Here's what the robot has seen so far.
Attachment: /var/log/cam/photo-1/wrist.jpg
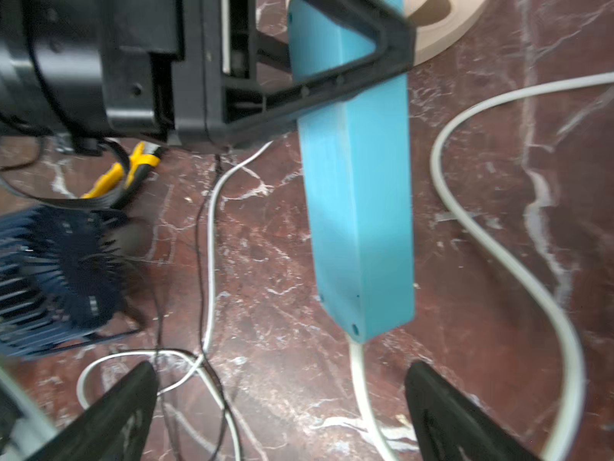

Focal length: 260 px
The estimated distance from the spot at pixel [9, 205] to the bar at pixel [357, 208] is 593 mm.
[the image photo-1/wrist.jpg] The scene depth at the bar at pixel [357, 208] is 111 mm.
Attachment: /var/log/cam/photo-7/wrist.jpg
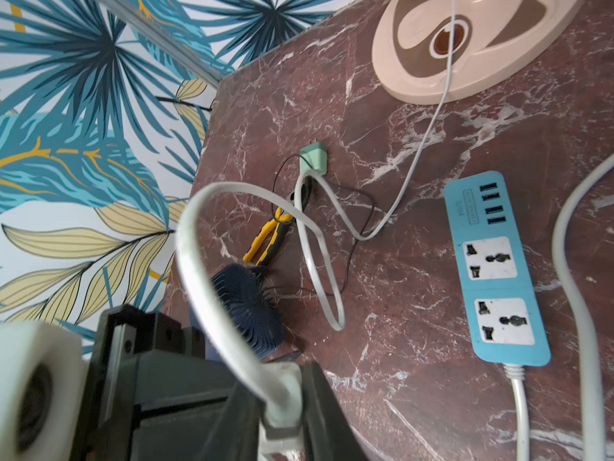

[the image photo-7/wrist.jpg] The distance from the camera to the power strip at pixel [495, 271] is 249 mm.
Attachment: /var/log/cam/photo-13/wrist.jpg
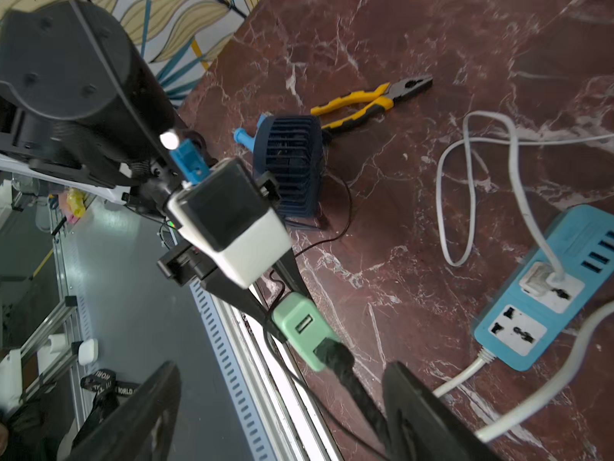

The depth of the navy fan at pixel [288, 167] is 313 mm.
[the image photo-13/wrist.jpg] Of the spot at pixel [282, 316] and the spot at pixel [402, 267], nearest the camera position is the spot at pixel [282, 316].
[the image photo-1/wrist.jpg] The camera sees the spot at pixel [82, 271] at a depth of 241 mm.
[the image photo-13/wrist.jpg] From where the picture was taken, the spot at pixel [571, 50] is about 323 mm away.
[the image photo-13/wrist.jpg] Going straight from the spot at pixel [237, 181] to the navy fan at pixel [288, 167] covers 220 mm.
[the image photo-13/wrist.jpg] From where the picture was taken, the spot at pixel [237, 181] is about 100 mm away.
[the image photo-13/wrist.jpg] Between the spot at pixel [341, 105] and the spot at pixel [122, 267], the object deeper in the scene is the spot at pixel [122, 267].
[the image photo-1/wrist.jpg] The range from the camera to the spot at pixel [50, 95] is 83 mm.
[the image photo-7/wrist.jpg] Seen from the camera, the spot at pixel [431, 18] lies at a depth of 341 mm.
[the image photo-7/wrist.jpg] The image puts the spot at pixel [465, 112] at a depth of 324 mm.
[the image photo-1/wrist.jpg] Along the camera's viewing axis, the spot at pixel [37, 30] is 74 mm out.
